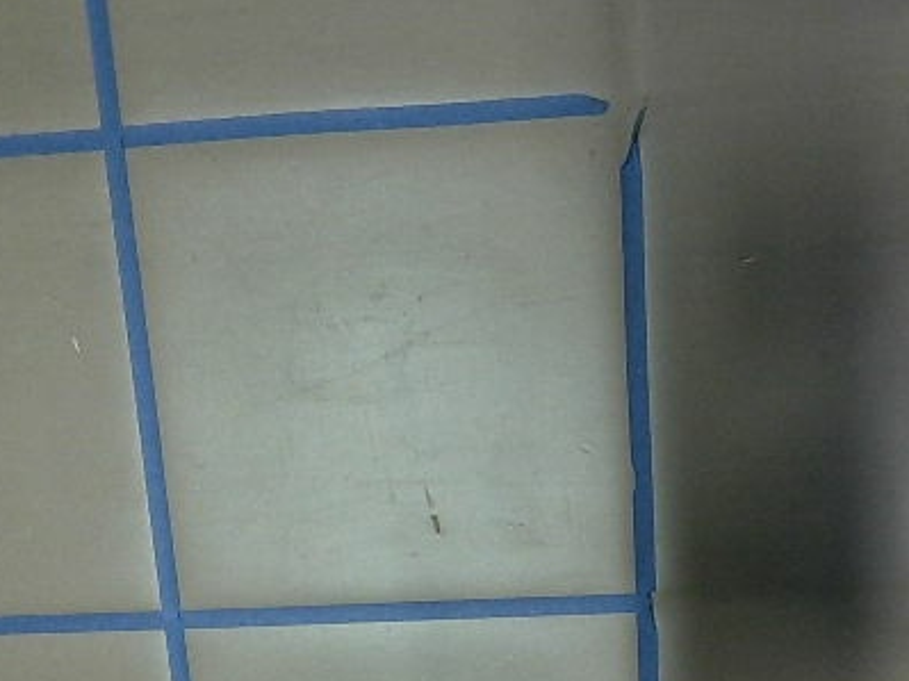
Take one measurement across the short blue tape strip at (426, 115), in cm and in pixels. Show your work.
Actual span ≈ 22.4 cm
Edges: (123, 136), (608, 103)
Apparent span = √((608 - 123)² + (136 - 103)²) = 486 px
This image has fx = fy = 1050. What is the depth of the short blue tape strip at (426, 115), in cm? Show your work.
Depth = focal length · actual span / apparent span = 1050 · 22.4 / 486 = 48.4 cm
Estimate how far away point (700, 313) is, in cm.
48.8
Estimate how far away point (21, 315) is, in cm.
50.9
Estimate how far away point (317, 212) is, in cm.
49.0
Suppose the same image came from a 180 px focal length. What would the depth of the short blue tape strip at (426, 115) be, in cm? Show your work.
Depth = focal length · actual span / apparent span = 180 · 22.4 / 486 = 8.3 cm
